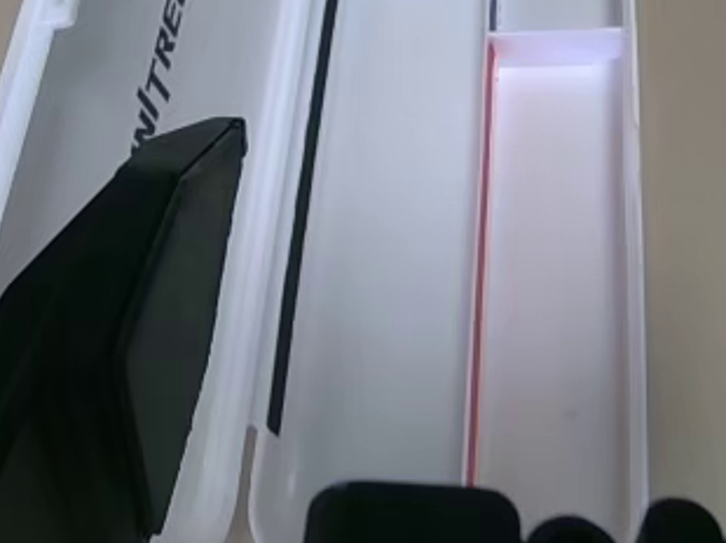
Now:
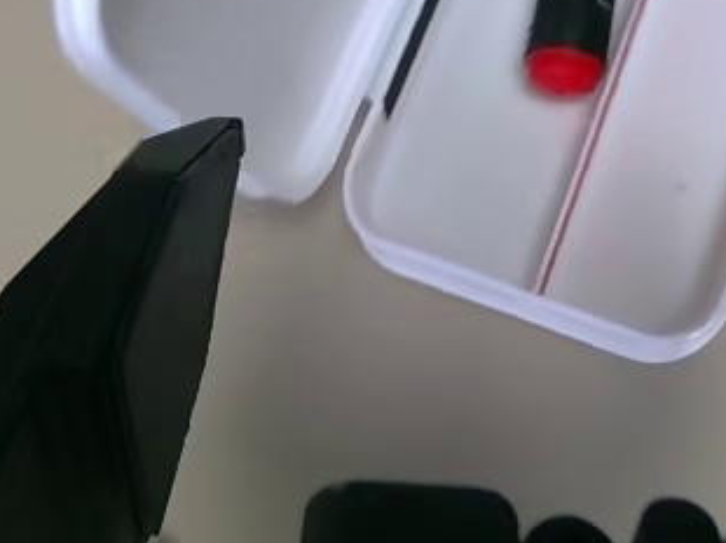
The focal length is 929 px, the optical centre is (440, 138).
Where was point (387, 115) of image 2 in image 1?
[275, 433]
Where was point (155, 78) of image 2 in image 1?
hidden
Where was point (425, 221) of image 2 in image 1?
hidden
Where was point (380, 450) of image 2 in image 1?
out of view
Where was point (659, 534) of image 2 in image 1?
on the gripper
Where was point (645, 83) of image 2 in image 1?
[507, 324]
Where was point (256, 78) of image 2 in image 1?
hidden
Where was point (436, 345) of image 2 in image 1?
out of view
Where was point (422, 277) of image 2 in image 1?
out of view
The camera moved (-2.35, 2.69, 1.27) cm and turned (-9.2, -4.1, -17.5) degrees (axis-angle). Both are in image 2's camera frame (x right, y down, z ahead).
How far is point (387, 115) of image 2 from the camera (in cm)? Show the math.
Same point in image 1: (275, 433)
Lens distortion: small
With the camera's turn undone = (275, 433) rotated by (9.2, 4.1, 17.5) degrees = (291, 225)
Disparity in y = 225 − 115 = 110 px
Pixels from centre = 225 − 138 = 87 px
Depth = (focal length × move down − pixels from centre × move ahead) / disparity = (929 × 2.69 − 87 × 1.27) / 110 = (2499.01 − 110.49) / 110 = 2388.52 / 110 = 21.7 cm
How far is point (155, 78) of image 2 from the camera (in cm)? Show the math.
Same point in image 1: hidden, so can't triangulate
Depth by eye ≈ 15.4 cm
